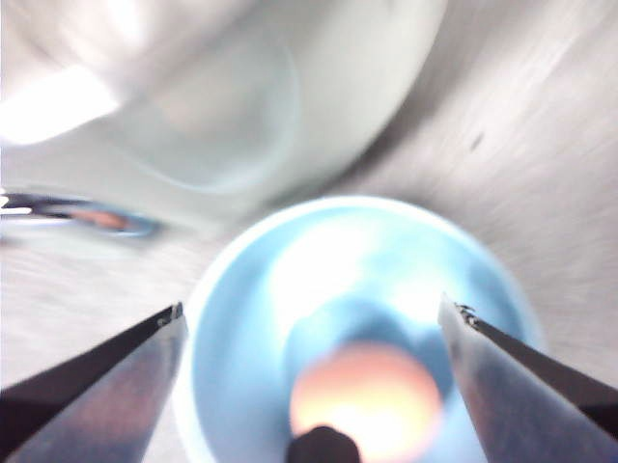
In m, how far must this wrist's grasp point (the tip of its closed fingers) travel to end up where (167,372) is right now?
0.045

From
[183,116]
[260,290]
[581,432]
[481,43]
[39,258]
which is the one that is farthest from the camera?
[39,258]

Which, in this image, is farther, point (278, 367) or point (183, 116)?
point (278, 367)

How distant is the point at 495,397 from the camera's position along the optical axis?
0.332 ft

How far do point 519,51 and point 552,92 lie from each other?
0.076ft

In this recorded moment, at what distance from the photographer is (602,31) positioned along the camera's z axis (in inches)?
7.45

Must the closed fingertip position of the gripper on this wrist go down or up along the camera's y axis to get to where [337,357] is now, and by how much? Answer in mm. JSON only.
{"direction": "down", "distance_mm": 21}

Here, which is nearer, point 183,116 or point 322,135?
point 183,116

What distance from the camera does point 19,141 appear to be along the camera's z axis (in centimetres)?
8.2

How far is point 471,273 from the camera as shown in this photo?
0.156m

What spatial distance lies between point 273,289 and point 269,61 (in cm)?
10.0

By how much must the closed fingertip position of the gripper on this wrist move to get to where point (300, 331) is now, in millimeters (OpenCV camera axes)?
(-7, 18, 54)

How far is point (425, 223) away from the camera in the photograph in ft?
0.483

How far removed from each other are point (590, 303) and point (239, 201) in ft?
0.495

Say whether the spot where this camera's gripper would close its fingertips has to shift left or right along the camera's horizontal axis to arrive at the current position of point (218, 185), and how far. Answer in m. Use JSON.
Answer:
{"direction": "left", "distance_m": 0.031}

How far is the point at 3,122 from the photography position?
0.078 m

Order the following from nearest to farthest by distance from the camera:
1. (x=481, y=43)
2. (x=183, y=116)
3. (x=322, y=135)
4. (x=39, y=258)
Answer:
(x=183, y=116) → (x=322, y=135) → (x=481, y=43) → (x=39, y=258)

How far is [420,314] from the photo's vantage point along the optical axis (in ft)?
0.592

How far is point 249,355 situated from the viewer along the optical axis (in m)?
0.178

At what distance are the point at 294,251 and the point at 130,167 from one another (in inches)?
3.05

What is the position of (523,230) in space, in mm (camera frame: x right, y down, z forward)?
(90, 0, 189)

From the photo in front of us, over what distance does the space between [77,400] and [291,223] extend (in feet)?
0.287

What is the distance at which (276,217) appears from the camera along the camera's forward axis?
0.484 feet

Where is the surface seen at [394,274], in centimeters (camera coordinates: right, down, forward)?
(3.2, 1.8, 18.0)

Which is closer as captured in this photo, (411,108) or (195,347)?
(195,347)

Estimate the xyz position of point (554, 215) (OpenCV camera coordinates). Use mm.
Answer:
(102, -6, 188)

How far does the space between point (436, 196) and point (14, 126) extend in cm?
15.7
